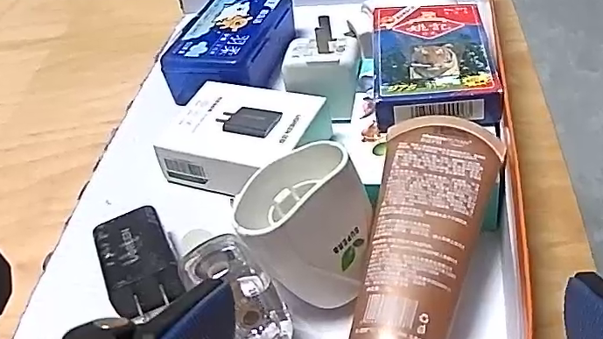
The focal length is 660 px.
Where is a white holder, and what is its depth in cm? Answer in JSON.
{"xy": [312, 226], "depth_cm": 23.6}
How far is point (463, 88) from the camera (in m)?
0.298
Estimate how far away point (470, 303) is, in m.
0.256
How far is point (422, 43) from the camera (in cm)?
33.2
